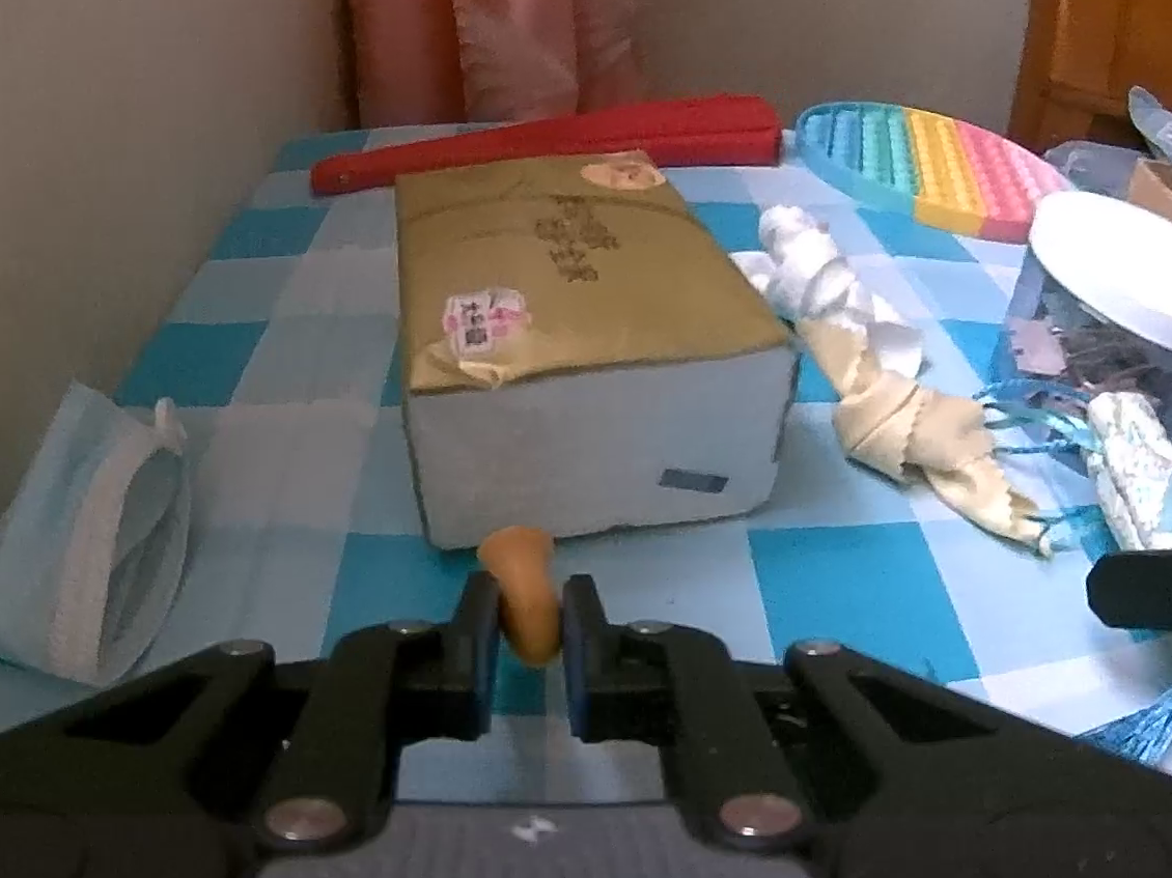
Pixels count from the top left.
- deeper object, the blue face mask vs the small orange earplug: blue face mask
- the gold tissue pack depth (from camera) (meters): 0.177
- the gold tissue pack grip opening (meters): 0.089
